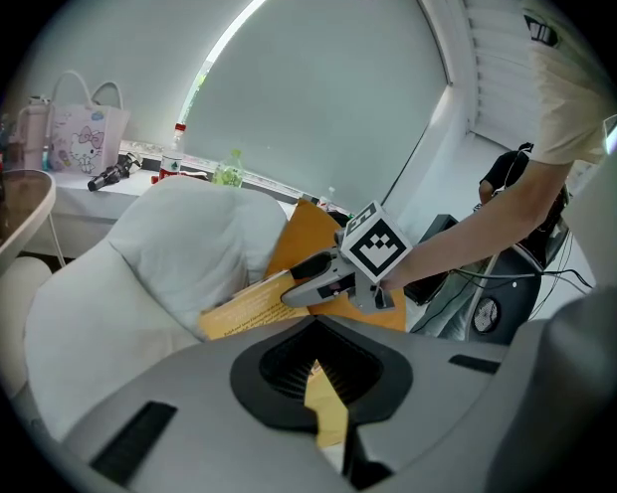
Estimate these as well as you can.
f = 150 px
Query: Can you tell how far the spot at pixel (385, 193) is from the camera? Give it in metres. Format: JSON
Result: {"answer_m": 1.510}
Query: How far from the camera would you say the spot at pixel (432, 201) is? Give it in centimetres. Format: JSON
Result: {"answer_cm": 165.7}
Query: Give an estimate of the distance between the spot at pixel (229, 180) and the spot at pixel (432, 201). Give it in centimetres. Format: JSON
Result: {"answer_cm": 234.2}
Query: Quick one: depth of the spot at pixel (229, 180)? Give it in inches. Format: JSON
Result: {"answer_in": 18.3}
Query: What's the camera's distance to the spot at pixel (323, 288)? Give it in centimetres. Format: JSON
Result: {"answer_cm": 20.8}
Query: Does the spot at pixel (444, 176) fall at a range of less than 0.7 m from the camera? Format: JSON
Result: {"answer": false}
